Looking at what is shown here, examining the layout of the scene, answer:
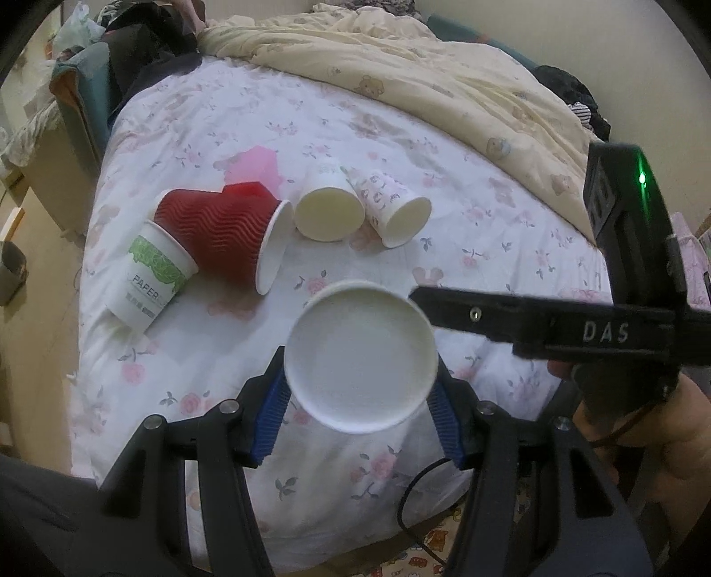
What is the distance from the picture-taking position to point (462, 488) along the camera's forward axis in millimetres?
195

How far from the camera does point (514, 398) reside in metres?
0.230

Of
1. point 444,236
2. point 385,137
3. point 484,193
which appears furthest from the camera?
point 385,137

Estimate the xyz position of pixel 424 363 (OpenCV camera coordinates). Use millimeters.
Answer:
(23, 27, 89)

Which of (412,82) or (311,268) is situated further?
(412,82)

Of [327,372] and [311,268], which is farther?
[311,268]

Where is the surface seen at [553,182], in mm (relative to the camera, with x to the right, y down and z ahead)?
(378, -198, 401)

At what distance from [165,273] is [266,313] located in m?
0.099

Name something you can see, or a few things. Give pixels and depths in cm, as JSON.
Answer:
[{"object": "floral bed sheet", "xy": [222, 133], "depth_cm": 35.3}, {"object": "pink box", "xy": [257, 169], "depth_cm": 25.8}, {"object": "cream quilt", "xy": [445, 79], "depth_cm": 49.9}, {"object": "paper cup", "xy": [360, 354], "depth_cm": 8.7}, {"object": "red ribbed cup", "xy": [222, 230], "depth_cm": 19.3}, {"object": "printed cup", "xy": [395, 208], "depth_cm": 26.0}]

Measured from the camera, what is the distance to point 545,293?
0.311m

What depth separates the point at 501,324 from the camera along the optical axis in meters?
0.095

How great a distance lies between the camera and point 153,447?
5.2 cm

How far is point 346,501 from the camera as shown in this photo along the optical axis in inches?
6.30

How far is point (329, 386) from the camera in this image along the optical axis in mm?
86

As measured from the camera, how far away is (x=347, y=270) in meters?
0.284

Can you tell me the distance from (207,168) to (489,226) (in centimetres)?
40.8

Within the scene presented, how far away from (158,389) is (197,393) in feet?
0.119

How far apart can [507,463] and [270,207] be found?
0.214m
